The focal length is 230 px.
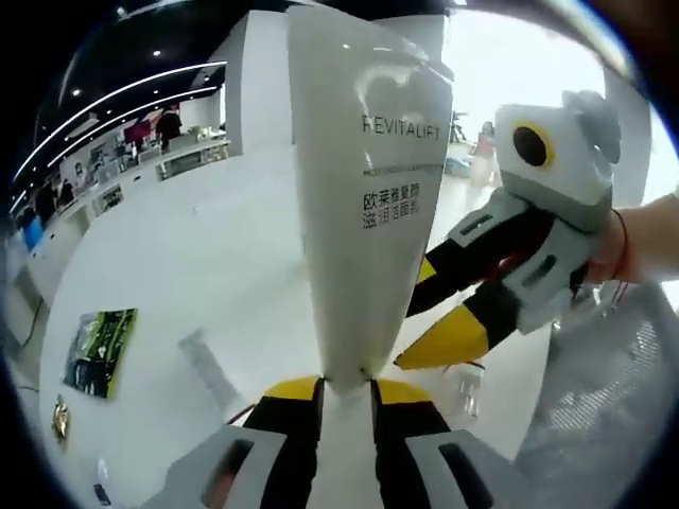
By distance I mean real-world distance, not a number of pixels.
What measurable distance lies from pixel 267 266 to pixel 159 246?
22.5 cm

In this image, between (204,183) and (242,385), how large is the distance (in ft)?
1.996

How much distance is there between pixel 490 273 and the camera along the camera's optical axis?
0.433 feet

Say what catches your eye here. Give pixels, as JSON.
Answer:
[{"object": "green booklet", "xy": [98, 350]}]

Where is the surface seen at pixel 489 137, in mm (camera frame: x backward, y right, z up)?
(-586, 516, 513)

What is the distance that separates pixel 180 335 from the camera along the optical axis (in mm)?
164

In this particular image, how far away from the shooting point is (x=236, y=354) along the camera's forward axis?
16.1cm

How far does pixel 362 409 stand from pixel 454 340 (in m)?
0.089

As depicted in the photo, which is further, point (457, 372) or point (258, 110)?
point (258, 110)

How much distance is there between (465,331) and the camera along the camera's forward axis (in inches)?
3.53

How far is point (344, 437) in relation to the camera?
12.2 cm

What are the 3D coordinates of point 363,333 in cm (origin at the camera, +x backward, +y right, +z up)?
(-8.1, 0.5, -2.1)

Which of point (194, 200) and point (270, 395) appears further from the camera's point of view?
point (194, 200)

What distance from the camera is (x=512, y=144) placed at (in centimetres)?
8.3

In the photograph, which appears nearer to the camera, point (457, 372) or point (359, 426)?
point (359, 426)

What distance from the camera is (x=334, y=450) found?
11.4cm

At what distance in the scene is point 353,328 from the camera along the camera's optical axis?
78 mm
